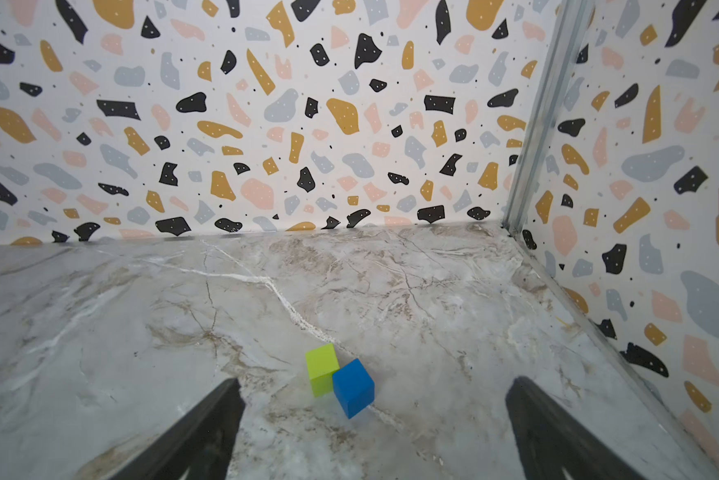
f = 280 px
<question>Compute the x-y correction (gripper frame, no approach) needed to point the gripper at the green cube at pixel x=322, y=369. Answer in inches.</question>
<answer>left: 2.0 / down: 5.6</answer>
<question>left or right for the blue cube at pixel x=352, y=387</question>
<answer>left</answer>
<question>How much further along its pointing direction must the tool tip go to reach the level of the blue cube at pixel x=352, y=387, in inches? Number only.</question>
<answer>4.1</answer>
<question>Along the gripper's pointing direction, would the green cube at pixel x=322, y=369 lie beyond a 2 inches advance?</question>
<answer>Yes</answer>
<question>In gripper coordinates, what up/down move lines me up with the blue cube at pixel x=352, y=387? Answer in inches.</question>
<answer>down: 5.6</answer>
